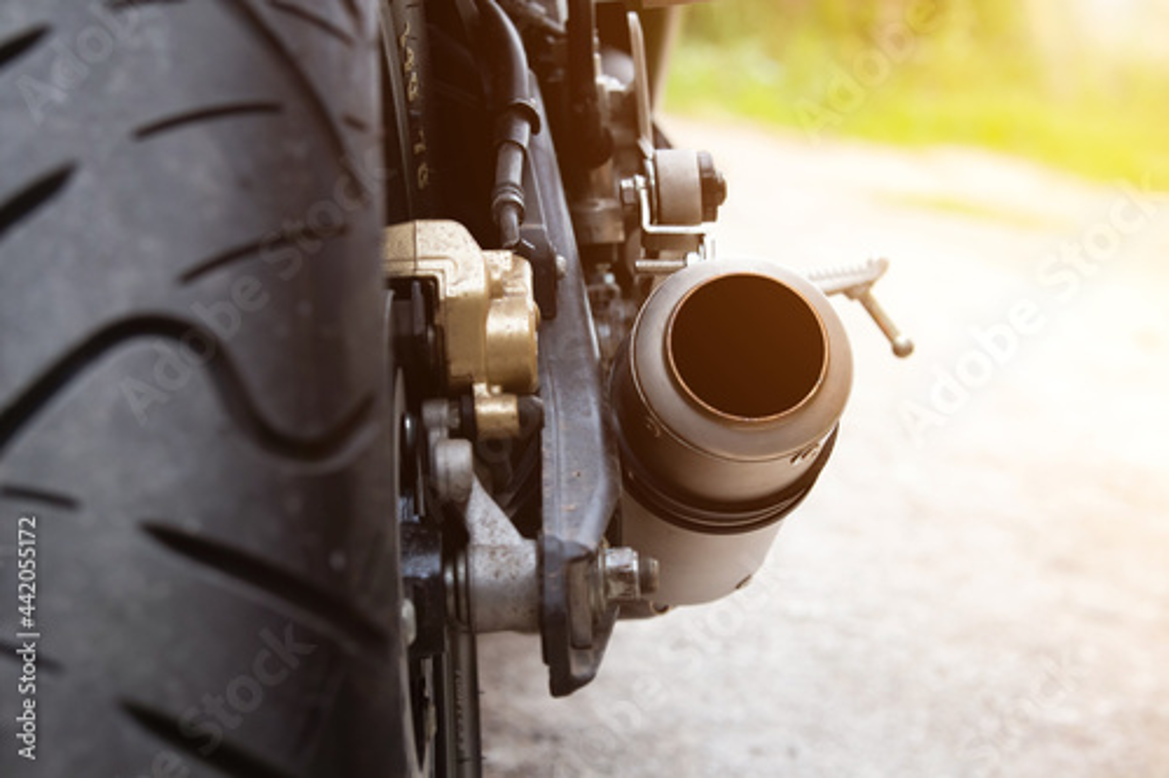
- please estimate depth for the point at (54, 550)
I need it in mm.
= 622
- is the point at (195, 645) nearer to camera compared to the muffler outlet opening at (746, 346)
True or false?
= true
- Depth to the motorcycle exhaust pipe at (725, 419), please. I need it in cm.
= 83.3
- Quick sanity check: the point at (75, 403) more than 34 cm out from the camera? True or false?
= true
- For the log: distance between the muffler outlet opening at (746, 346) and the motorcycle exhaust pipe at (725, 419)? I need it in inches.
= 2.8
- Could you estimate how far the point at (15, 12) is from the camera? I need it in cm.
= 62.7
